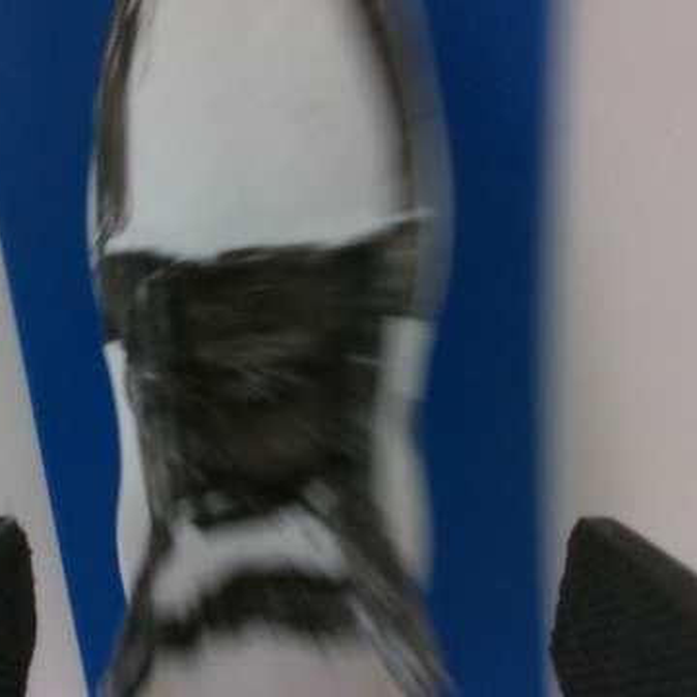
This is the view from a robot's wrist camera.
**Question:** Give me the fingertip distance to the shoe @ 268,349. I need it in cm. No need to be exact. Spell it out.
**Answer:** Three centimetres.

